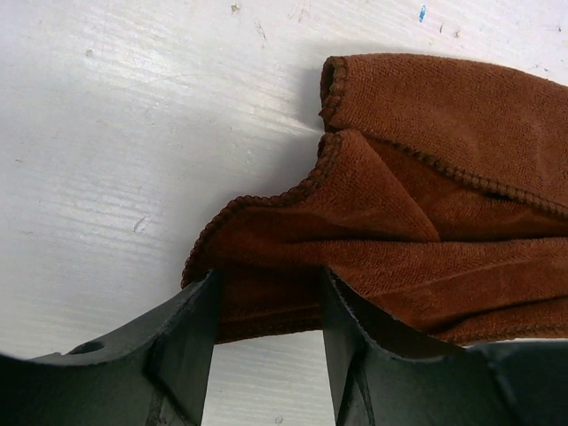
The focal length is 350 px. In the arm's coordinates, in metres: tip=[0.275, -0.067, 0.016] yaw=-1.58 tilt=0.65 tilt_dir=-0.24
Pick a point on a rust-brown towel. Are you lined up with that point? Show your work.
Rust-brown towel: at (432, 199)
Going straight down, the gripper lands at: (270, 273)
Gap right in the picture ≈ 0.073 m
Gap up in the picture ≈ 0.031 m
Picture right, in the arm's axes = (cos(yaw), sin(yaw)) = (cos(-1.58), sin(-1.58)) = (-0.009, -1.000)
Picture up, in the arm's axes = (-sin(yaw), cos(yaw)) = (1.000, -0.009)
Move = gap right * picture right + gap up * picture up = 0.073 * (-0.009, -1.000) + 0.031 * (1.000, -0.009) = (0.030, -0.073) m
Target = tip + move = (0.275, -0.067) + (0.030, -0.073) = (0.305, -0.140) m
Distance to move = sqrt(0.030^2 + (-0.073)^2) = 0.079 m
Lined up (within 0.02 m)? 0.079 >= 0.02, so no
